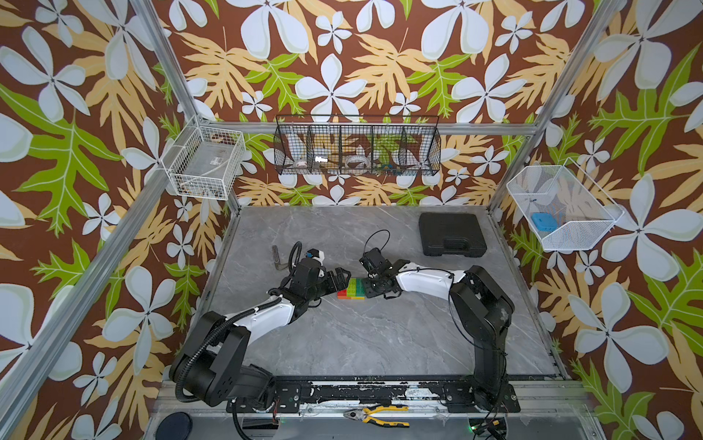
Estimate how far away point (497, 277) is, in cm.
101.1
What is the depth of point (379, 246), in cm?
110.1
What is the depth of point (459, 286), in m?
0.533
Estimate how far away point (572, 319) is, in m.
0.817
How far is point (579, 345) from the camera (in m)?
0.797
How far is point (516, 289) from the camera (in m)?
0.984
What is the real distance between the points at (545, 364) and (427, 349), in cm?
35.8
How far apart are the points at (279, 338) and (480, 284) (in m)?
0.632
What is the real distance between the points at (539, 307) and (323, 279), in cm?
80.4
